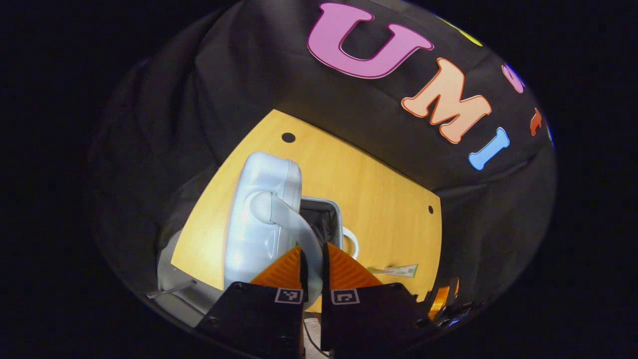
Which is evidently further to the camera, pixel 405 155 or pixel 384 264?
pixel 405 155

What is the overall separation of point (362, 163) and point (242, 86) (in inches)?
25.14

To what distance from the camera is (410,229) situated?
1.982 ft

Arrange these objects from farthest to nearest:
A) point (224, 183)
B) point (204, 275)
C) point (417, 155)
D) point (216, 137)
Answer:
point (216, 137) → point (417, 155) → point (224, 183) → point (204, 275)

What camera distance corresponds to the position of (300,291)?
65 mm

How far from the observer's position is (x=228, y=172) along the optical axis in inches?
16.73

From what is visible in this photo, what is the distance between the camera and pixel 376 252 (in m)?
0.494

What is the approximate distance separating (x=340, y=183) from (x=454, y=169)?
0.624 meters

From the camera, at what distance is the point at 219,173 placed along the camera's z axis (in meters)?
0.412

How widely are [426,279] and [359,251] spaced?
1.686ft

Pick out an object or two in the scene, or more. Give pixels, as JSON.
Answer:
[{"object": "pale suitcase", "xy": [259, 219]}]

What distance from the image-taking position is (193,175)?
690mm

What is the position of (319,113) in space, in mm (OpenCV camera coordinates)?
(5, -310, 588)

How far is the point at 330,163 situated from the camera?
1.953 feet

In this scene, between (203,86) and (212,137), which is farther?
(212,137)

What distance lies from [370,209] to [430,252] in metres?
0.475

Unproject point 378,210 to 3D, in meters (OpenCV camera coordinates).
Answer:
(0.230, 0.126, 0.578)

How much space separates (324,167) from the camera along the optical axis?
57.5 centimetres
